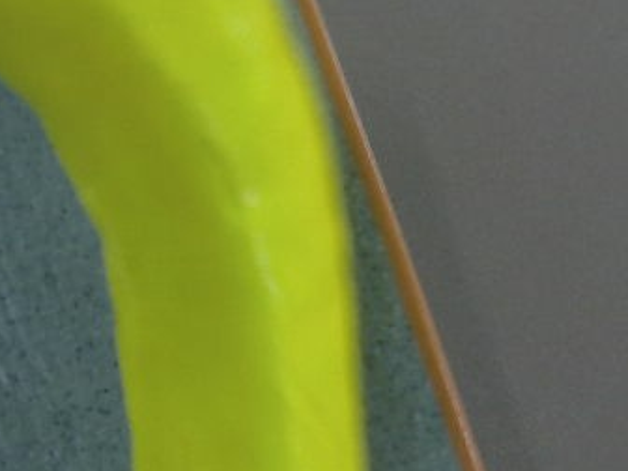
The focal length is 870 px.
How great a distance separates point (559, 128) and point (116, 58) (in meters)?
0.158

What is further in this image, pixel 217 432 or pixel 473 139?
pixel 473 139

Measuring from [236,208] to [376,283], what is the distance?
0.043 meters

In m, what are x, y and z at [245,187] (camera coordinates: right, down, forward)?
(-0.011, -0.008, 0.140)

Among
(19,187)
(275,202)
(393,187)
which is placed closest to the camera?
(275,202)

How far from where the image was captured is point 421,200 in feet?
0.788

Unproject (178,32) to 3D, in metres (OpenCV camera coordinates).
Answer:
(-0.021, -0.032, 0.135)

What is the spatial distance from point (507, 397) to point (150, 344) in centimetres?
13.0

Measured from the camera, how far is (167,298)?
14.7cm

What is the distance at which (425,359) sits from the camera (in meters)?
0.175

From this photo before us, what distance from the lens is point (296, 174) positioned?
14.5 centimetres

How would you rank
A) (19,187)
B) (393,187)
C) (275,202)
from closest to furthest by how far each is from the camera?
(275,202), (19,187), (393,187)

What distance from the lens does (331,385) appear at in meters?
0.154

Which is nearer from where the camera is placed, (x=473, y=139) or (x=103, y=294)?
(x=103, y=294)

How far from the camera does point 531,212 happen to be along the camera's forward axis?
0.828ft

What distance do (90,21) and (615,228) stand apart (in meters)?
0.180

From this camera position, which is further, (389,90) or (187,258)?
(389,90)

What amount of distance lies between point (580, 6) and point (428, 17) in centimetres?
4.9

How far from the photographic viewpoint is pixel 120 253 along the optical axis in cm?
15.5

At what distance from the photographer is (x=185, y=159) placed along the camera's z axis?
13.9 centimetres

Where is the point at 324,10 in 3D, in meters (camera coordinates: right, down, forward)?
(0.003, -0.060, 0.231)

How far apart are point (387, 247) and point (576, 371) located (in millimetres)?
108

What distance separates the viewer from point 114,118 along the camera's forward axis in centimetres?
14.0
